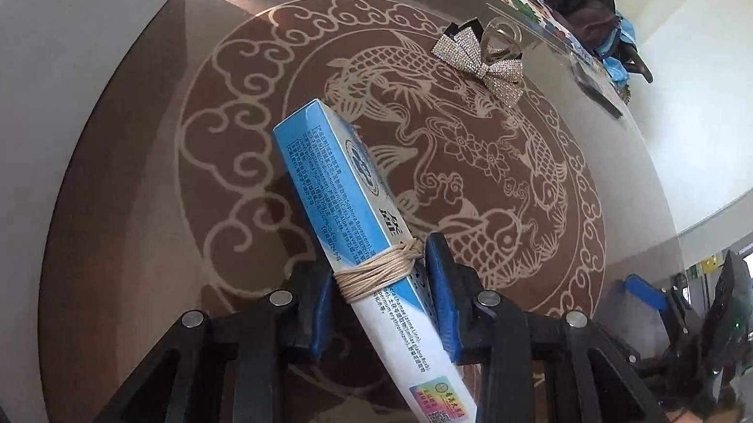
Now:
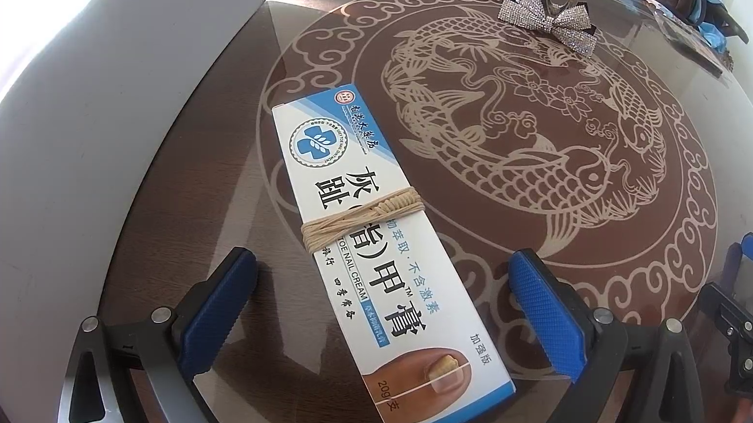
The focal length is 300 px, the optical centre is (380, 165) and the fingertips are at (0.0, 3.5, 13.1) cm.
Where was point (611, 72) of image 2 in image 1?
[528, 124]
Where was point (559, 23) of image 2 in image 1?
[493, 72]
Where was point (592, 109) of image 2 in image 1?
[510, 168]
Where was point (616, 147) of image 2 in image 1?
[527, 207]
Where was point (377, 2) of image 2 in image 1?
[309, 12]
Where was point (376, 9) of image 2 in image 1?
[308, 21]
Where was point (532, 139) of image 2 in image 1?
[458, 204]
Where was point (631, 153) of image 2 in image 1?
[539, 211]
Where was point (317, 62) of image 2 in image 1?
[242, 89]
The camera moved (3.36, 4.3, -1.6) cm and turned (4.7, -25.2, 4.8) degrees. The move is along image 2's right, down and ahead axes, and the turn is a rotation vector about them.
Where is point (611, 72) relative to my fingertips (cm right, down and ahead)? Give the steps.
In image 1: (528, 124)
Lens distortion: too large to triangulate
Estimated depth ~ 19.2 cm
Right of the camera ~ 19.9 cm
Down from the camera ~ -8.0 cm
Offset = (right, down, depth) - fingertips = (19.9, -8.0, 19.2) - (0.0, 3.5, 13.1) = (19.9, -11.5, 6.1) cm
Between the fingers? no
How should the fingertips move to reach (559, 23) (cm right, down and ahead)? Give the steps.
In image 1: (493, 72)
Lens distortion: too large to triangulate
Estimated depth ~ 19.1 cm
Right of the camera ~ 14.5 cm
Down from the camera ~ -11.5 cm
Offset = (right, down, depth) - fingertips = (14.5, -11.5, 19.1) - (0.0, 3.5, 13.1) = (14.5, -15.0, 6.0) cm
Between the fingers? no
